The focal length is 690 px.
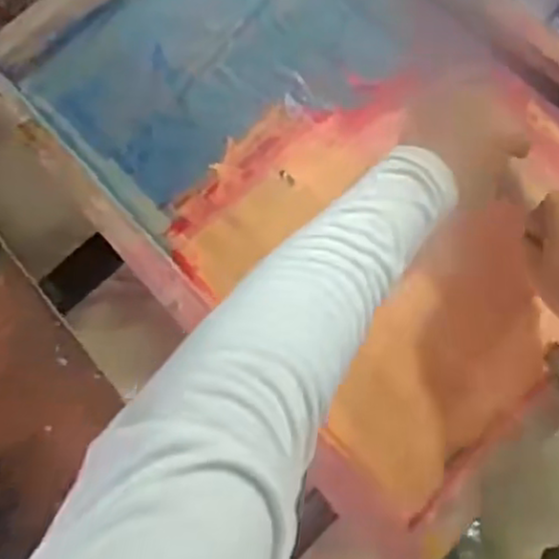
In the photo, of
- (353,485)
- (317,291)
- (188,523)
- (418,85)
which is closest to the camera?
(188,523)

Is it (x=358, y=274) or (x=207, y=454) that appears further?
(x=358, y=274)

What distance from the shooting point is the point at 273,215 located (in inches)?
26.37

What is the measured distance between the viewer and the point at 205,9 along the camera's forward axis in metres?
0.73

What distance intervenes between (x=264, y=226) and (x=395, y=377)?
188 millimetres

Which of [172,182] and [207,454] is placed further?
[172,182]

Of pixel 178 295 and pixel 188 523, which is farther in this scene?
pixel 178 295

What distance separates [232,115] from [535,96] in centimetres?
31.3

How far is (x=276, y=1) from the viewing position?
2.368 feet

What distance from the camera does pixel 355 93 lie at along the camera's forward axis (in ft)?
2.24

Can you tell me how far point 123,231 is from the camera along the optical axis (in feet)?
2.20

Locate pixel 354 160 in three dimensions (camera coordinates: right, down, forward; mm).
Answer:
(75, -119, 666)

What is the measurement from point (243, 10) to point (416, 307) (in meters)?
0.37

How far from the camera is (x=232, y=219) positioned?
680 mm

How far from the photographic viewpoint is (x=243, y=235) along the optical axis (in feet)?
2.20

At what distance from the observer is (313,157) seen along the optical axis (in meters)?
0.68

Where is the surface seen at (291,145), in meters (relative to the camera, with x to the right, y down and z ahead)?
(0.013, -0.137, 0.689)

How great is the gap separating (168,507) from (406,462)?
334 mm

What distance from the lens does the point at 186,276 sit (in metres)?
0.66

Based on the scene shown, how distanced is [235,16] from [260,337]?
1.527ft

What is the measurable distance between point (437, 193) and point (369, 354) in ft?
0.58

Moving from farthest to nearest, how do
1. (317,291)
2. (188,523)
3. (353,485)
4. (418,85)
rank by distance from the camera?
1. (418,85)
2. (353,485)
3. (317,291)
4. (188,523)

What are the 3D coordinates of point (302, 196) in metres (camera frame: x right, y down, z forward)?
(0.023, -0.083, 0.669)
